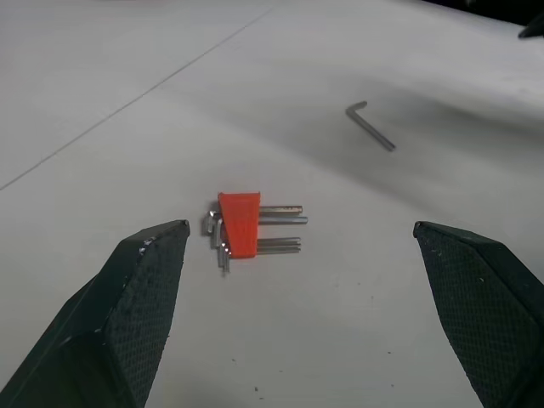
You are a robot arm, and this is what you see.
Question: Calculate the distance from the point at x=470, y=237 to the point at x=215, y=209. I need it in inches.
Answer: 7.1 in

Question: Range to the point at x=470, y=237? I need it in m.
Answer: 0.080 m

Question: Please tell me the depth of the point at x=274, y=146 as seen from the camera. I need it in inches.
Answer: 11.5 in

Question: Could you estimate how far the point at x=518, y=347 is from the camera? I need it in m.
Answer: 0.061 m

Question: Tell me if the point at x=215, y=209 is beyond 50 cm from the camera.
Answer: No

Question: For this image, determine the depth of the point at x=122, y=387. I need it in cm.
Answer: 6.1 cm

